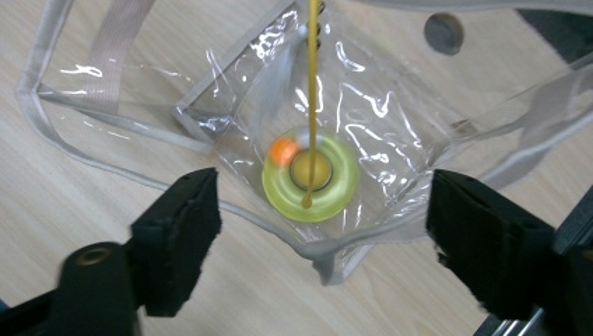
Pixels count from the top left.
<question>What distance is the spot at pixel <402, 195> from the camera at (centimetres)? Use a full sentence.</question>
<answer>Seen from the camera, the spot at pixel <402, 195> lies at a depth of 32.4 centimetres.</answer>
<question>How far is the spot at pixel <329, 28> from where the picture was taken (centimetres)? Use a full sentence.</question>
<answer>The spot at pixel <329, 28> is at a depth of 33.3 centimetres.</answer>
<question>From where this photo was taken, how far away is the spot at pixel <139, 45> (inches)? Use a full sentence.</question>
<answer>The spot at pixel <139, 45> sits 12.2 inches from the camera.</answer>
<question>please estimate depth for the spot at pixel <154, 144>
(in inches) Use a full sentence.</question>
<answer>The z-distance from the camera to the spot at pixel <154, 144> is 12.0 inches.</answer>
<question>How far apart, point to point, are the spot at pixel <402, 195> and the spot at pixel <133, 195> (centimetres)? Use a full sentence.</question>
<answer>Measured point to point, the spot at pixel <402, 195> and the spot at pixel <133, 195> are 27.7 centimetres apart.</answer>
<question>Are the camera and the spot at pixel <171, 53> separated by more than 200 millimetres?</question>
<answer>yes</answer>
